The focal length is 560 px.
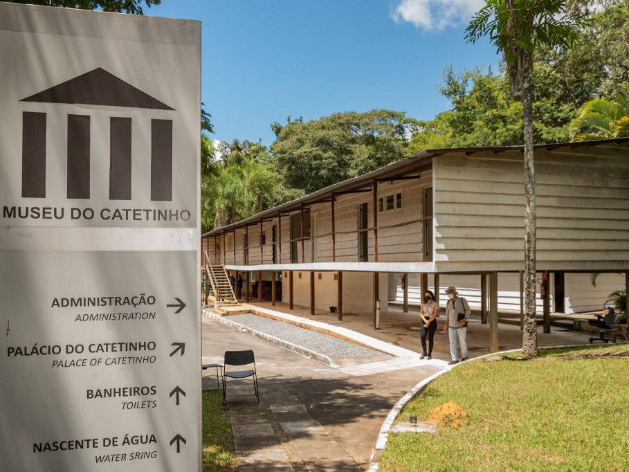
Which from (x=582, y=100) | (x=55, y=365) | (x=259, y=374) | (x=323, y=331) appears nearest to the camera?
(x=55, y=365)

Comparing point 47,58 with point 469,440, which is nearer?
point 47,58

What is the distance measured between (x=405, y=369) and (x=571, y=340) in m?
7.07

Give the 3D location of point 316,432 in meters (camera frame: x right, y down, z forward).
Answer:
(0.03, 2.77, 7.84)

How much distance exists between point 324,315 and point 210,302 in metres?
11.9

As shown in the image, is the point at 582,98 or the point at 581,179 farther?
the point at 582,98

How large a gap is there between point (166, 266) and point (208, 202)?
156 feet

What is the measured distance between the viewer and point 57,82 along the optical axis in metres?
3.66

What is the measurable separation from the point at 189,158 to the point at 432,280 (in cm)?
3021

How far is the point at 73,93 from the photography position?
3676 mm

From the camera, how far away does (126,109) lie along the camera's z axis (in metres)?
3.76

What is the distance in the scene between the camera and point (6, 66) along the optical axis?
3576 millimetres

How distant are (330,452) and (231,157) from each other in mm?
51342

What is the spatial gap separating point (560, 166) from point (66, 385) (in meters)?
14.4

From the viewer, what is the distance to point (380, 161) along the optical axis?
45.3 m

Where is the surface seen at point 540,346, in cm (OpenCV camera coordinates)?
(622, 303, 1523)

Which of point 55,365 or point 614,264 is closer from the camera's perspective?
point 55,365

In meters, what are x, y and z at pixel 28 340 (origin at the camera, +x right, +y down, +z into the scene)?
(-1.81, 0.66, 3.56)

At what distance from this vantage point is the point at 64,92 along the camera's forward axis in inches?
144

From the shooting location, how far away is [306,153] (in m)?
44.9

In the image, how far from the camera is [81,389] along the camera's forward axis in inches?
144

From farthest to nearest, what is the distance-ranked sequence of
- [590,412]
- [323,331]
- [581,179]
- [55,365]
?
[323,331] → [581,179] → [590,412] → [55,365]

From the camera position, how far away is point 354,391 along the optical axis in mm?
10496
